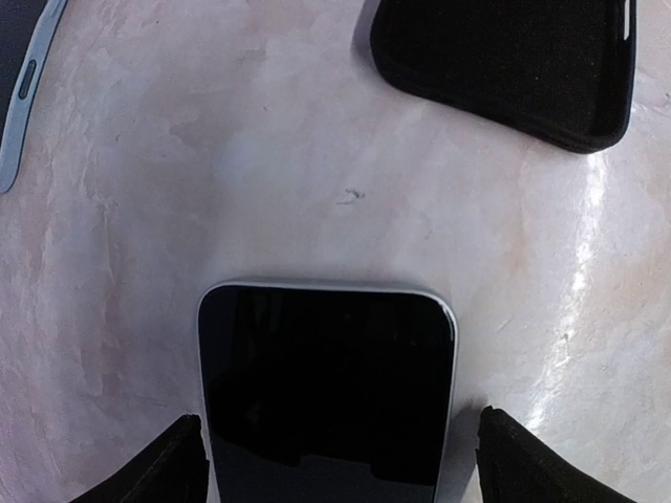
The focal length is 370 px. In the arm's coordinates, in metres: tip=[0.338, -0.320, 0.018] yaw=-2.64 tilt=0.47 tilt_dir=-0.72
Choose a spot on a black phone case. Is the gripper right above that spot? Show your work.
Black phone case: at (543, 68)
Spot straight below the gripper: (342, 433)
Offset right in the image ≈ 0.059 m
Offset up in the image ≈ 0.102 m
Image right, in the arm's axes = (cos(yaw), sin(yaw)) = (cos(-2.64), sin(-2.64)) = (-0.877, -0.481)
Image up, in the arm's axes = (-sin(yaw), cos(yaw)) = (0.481, -0.877)
Move = offset right × image right + offset up × image up = 0.059 × (-0.877, -0.481) + 0.102 × (0.481, -0.877) = (-0.003, -0.118) m
Goal = tip + move = (0.338, -0.320) + (-0.003, -0.118) = (0.335, -0.438) m
Length of the move = √((-0.003)² + (-0.118)²) = 0.118 m
Lined up (within 0.02 m)? 0.118 ≥ 0.02, so no
